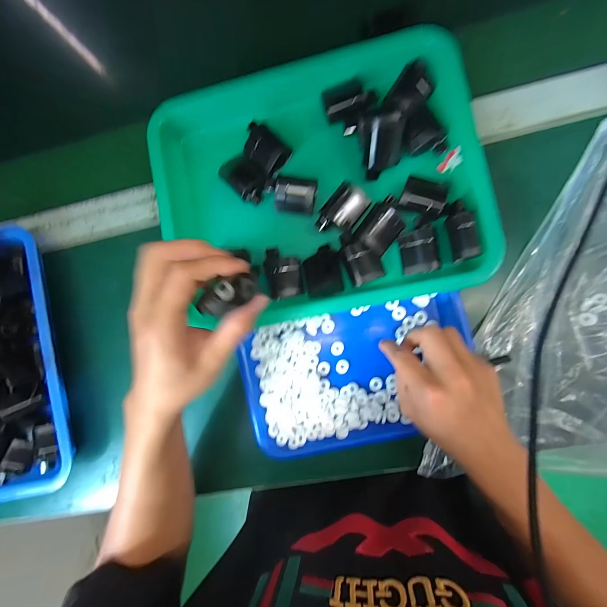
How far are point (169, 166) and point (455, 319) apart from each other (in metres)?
0.353

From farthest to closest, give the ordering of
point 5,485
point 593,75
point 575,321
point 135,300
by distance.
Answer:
point 5,485 > point 593,75 > point 575,321 > point 135,300

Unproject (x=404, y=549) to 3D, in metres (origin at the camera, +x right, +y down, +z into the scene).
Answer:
(0.084, 0.204, 0.248)

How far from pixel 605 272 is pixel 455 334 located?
175 mm

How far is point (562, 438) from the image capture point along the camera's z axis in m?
0.314

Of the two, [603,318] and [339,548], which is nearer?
[339,548]

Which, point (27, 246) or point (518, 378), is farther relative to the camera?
point (27, 246)

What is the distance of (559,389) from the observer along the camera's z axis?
31.1 cm

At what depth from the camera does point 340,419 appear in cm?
32.9

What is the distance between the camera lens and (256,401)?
33.7 centimetres

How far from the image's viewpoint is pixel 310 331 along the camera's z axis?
0.346 m

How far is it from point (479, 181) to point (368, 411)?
0.257 metres

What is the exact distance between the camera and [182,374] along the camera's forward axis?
207 mm

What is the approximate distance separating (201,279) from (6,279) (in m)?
0.364

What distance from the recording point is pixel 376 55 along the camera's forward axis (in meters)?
0.317

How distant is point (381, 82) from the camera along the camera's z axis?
0.312 m

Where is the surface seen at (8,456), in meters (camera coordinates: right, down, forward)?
(-0.365, 0.189, 0.370)

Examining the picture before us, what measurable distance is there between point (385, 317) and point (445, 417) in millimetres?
127

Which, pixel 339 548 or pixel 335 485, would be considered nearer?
pixel 339 548

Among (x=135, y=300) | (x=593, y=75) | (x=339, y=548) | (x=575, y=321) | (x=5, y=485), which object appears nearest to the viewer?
(x=135, y=300)

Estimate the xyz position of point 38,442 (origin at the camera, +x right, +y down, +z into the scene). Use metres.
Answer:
(-0.332, 0.175, 0.374)

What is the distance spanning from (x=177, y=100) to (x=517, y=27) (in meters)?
0.418

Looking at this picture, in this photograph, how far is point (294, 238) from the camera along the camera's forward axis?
0.318 m
